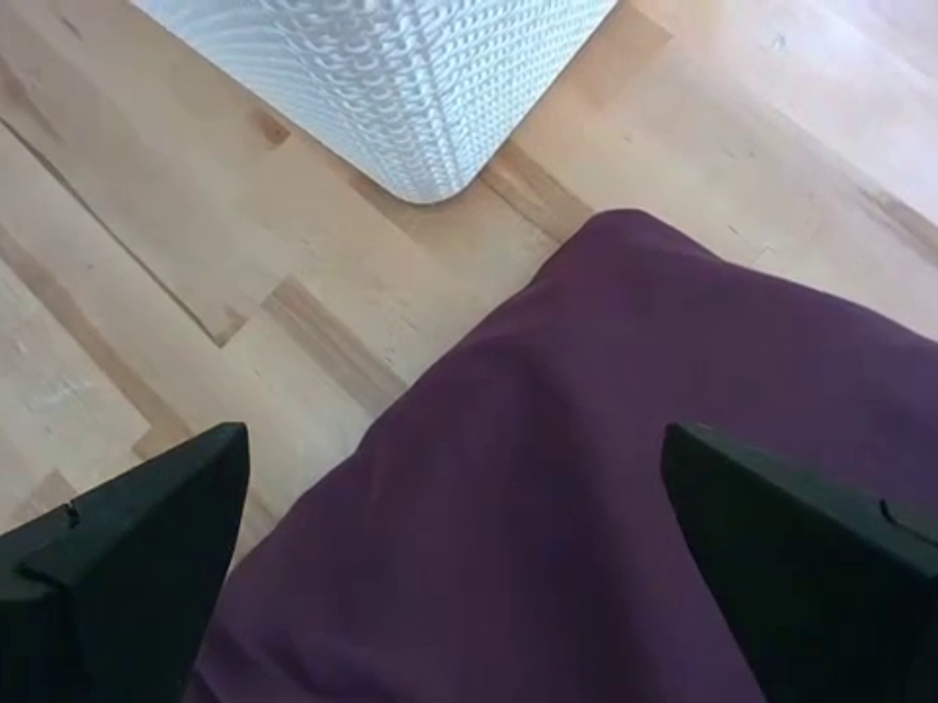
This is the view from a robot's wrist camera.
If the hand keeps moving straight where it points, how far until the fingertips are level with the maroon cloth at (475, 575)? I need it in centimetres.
6.8 cm more.
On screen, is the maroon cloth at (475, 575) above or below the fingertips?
The maroon cloth at (475, 575) appears below the fingertips in the frame.
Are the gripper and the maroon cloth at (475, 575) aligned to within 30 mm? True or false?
False
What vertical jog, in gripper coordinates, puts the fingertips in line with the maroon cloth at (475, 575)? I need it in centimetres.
You'd move 8.1 cm down.
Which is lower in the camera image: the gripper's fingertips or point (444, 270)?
In the camera image, the gripper's fingertips appear lower than point (444, 270).
